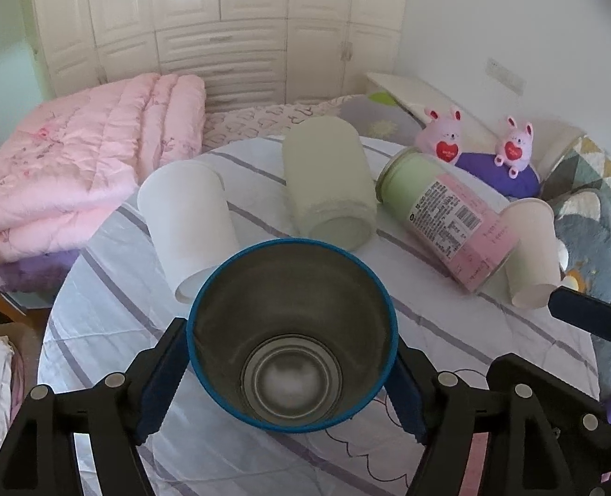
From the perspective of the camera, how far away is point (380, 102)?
1123mm

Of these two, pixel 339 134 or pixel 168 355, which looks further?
pixel 339 134

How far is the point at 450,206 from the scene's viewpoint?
0.679 ft

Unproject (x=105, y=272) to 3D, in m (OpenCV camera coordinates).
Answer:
(-0.169, 0.021, 0.201)

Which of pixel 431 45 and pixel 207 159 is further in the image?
pixel 431 45

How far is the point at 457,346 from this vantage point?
0.630 ft

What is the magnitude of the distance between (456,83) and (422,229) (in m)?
1.50

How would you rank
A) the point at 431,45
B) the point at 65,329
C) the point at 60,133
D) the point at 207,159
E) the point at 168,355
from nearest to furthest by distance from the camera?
1. the point at 168,355
2. the point at 65,329
3. the point at 207,159
4. the point at 60,133
5. the point at 431,45

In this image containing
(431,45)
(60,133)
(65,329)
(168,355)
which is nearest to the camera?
(168,355)

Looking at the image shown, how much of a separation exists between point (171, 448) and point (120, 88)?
134.1 cm

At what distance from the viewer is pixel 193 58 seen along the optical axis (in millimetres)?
1370

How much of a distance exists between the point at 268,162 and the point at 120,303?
0.21 meters

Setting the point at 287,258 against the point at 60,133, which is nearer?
the point at 287,258

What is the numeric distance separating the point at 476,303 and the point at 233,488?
0.764ft

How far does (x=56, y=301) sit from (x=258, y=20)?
5.854 ft

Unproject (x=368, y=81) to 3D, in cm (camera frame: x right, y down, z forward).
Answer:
(37.8, -93.6, 140.3)

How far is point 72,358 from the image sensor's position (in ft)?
0.49

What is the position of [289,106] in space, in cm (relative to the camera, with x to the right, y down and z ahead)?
(-7.3, -73.7, 136.8)

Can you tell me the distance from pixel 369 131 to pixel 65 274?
3.847 feet

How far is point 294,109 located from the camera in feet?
4.40

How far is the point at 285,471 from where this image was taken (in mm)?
131

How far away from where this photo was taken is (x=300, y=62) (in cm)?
156.6

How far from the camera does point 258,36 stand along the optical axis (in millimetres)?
1374
